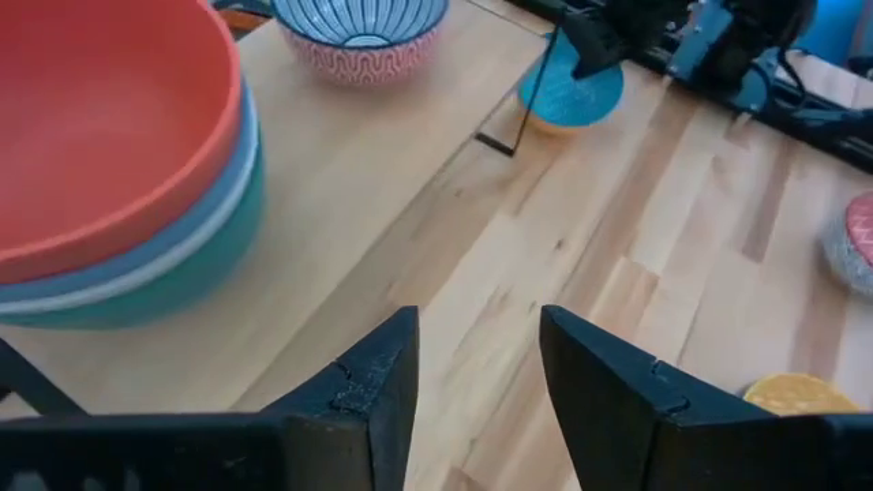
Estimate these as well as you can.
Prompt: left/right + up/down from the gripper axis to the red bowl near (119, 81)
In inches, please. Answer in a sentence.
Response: To center the red bowl near (119, 81) on the tool axis, the gripper moves 6.7 in to the left and 2.4 in up.

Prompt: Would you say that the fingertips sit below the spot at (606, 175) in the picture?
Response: Yes.

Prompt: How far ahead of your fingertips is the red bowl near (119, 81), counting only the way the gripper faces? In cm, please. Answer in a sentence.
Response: The gripper's remaining advance to be level with the red bowl near (119, 81) is 13.4 cm.

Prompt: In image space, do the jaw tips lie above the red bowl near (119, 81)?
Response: No.

